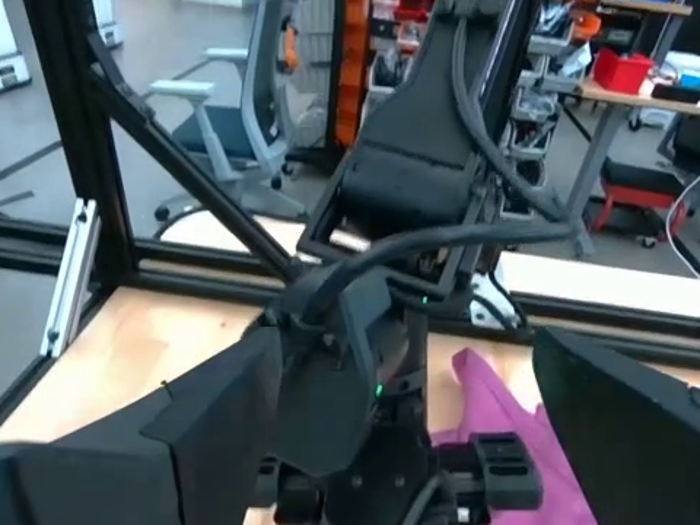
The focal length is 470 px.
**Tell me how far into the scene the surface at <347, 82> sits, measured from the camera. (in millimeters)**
2889

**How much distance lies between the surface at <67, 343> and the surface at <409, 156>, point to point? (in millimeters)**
413

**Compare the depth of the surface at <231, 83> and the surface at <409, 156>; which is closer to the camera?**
surface at <409, 156>

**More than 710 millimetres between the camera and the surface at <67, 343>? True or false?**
false

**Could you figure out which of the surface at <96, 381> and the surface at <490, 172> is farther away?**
surface at <96, 381>

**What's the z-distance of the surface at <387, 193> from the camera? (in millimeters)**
228

